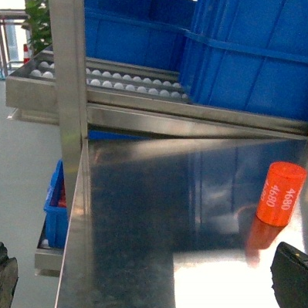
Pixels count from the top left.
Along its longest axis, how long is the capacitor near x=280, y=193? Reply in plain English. My estimate is 95 mm.
